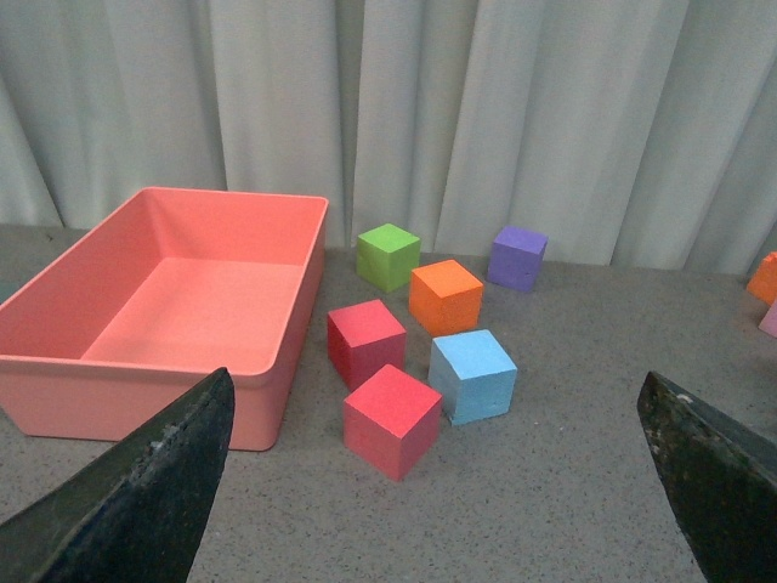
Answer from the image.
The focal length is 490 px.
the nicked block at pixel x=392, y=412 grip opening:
8 cm.
